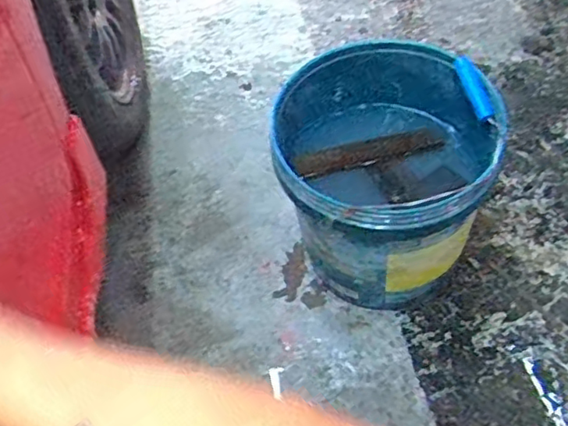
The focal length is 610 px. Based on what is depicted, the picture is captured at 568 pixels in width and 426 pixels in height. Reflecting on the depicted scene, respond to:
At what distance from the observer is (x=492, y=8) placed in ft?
4.661

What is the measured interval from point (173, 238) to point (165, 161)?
19.0cm

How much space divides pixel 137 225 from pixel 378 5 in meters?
0.808

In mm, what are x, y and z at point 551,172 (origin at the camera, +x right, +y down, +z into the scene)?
(515, -77, 1148)

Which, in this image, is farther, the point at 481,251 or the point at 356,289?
the point at 481,251

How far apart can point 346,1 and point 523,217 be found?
727 millimetres

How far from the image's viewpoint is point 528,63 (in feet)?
4.409

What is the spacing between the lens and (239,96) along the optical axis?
1324mm

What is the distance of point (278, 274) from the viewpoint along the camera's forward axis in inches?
41.58

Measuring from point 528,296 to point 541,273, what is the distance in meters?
0.058

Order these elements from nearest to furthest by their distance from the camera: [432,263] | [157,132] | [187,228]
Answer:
[432,263], [187,228], [157,132]

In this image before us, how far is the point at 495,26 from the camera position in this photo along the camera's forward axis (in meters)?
1.387

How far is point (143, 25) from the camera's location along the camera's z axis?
1.507 meters

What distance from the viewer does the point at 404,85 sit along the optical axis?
0.898 meters

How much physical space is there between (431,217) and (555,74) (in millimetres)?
760

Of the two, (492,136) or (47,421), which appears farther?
(492,136)

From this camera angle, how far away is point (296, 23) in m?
1.461

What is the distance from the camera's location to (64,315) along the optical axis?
2.482ft

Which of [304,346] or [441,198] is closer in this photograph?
[441,198]

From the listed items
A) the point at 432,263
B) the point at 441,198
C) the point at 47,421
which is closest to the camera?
the point at 47,421

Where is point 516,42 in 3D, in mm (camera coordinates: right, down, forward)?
(535, -392, 1372)

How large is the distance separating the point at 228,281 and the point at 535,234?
0.548 meters

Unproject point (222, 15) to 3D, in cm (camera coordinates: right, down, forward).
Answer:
(-14.8, -48.1, 149.4)
